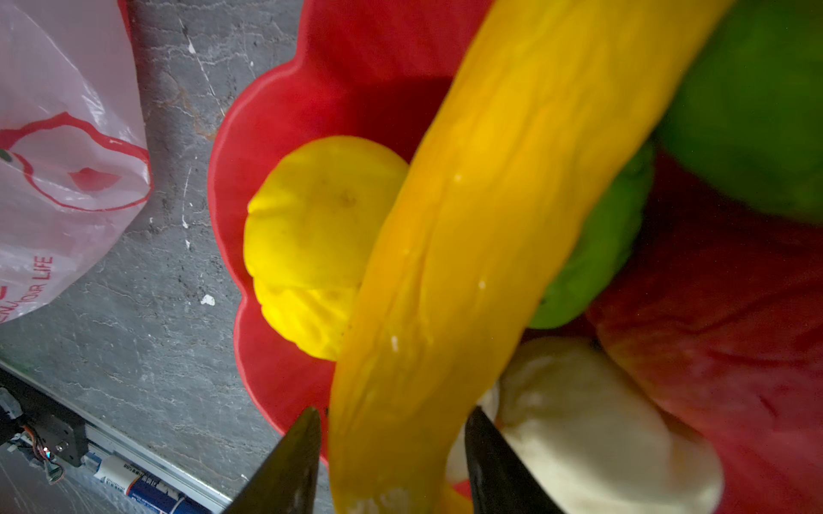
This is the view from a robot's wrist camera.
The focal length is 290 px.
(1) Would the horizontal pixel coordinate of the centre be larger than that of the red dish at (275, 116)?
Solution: yes
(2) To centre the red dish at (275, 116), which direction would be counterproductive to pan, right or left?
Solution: right
